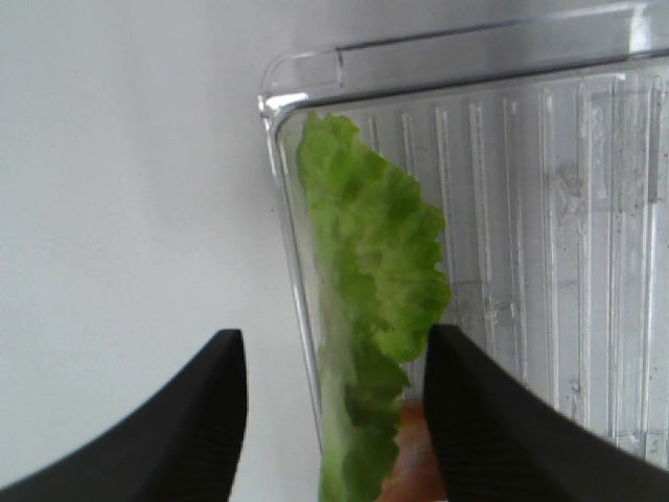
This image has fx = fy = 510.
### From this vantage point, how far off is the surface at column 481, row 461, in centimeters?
Roughly 8.4 cm.

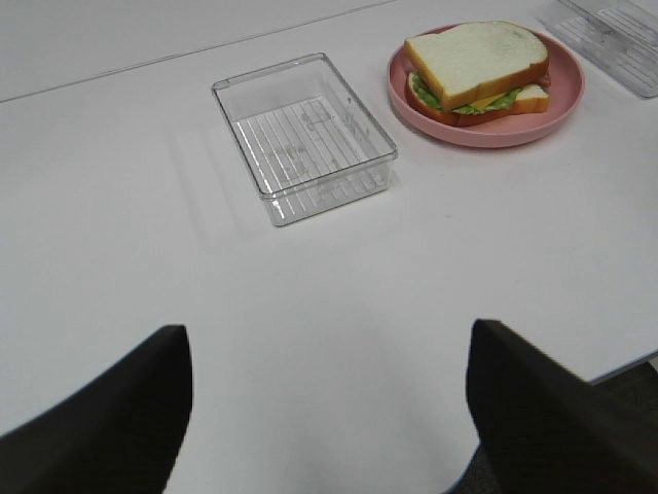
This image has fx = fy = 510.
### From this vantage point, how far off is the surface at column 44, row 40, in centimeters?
Roughly 72.2 cm.

